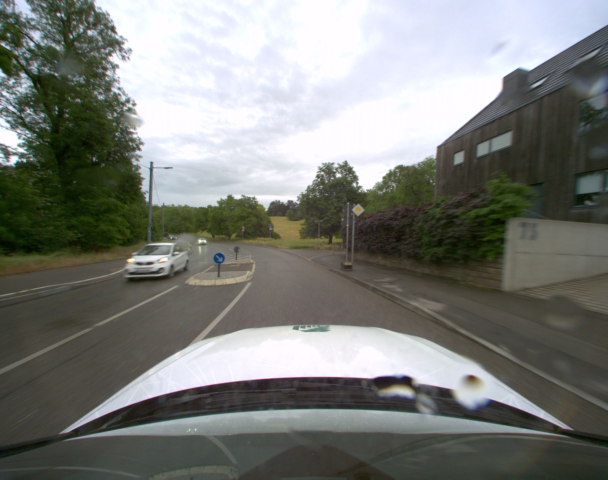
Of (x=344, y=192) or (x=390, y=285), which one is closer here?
(x=390, y=285)

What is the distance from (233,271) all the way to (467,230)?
372 inches

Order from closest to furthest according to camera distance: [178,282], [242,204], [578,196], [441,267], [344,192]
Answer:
[441,267], [178,282], [578,196], [344,192], [242,204]

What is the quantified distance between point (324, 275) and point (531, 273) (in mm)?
6154

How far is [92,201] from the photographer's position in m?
19.8

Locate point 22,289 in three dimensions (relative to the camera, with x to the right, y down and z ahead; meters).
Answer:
(-8.33, 1.47, 6.62)

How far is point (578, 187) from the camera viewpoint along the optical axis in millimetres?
8931

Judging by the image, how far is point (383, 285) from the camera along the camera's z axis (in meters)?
6.65

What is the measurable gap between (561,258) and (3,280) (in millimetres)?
17054

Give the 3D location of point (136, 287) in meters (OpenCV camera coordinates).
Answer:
(-5.72, 1.62, 7.58)

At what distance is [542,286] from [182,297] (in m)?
9.39

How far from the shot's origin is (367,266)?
11.3m

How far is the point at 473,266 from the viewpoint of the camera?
21.9 feet

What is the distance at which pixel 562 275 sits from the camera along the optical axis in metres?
5.97

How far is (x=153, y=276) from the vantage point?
9.72 m

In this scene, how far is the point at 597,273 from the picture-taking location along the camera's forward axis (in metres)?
6.18

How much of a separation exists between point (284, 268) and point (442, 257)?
714cm

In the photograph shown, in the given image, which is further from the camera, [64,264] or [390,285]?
[64,264]

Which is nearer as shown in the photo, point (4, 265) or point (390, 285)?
point (390, 285)

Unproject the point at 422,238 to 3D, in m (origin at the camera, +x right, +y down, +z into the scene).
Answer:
(4.12, -0.02, 8.23)

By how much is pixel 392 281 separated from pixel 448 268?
7.11 ft

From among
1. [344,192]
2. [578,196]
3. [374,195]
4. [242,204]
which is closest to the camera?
[578,196]

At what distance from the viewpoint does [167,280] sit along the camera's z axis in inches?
348
